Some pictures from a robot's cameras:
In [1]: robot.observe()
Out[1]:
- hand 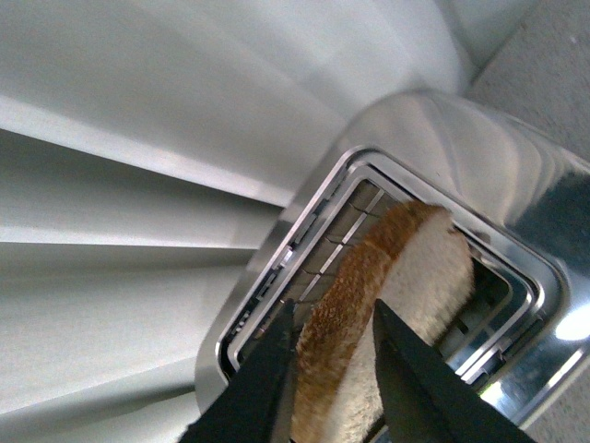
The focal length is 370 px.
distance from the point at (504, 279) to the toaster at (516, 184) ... 4 centimetres
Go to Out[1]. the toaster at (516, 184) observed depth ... 15 centimetres
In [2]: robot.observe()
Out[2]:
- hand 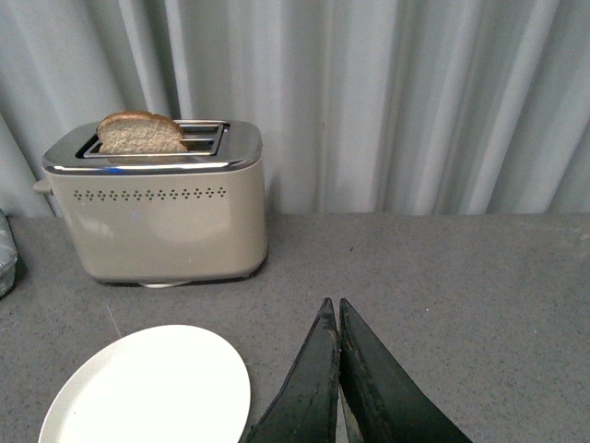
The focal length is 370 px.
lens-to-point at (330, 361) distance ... 7 centimetres
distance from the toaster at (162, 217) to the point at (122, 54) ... 29 centimetres
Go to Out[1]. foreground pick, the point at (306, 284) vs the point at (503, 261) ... the point at (503, 261)
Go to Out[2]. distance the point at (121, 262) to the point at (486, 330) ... 46 centimetres
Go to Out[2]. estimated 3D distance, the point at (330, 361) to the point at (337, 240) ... 53 centimetres
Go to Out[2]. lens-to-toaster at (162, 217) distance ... 43 centimetres
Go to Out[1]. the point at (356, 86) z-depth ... 31 centimetres
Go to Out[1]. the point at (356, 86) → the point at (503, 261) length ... 21 centimetres
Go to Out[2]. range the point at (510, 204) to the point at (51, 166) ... 74 centimetres
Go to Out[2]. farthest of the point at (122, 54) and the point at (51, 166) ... the point at (122, 54)
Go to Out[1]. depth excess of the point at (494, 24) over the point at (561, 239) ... 21 centimetres
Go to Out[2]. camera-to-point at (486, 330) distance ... 44 centimetres
